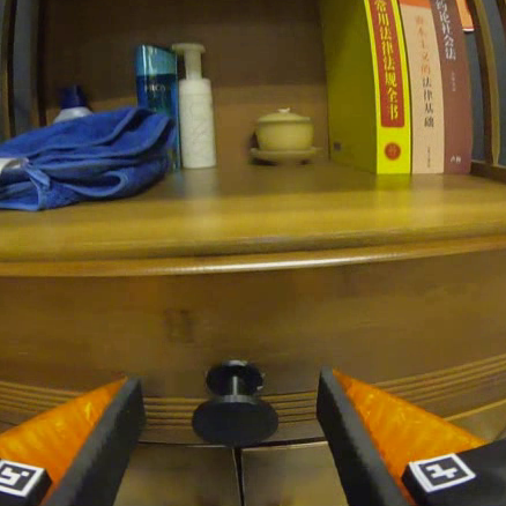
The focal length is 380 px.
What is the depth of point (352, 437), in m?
0.093
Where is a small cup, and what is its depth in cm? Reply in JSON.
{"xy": [285, 129], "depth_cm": 41.5}
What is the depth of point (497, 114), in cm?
29.0
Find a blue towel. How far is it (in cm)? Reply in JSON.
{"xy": [90, 158], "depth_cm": 26.6}
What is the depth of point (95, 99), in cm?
50.6
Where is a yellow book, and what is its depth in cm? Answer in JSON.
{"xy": [357, 2], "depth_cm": 31.2}
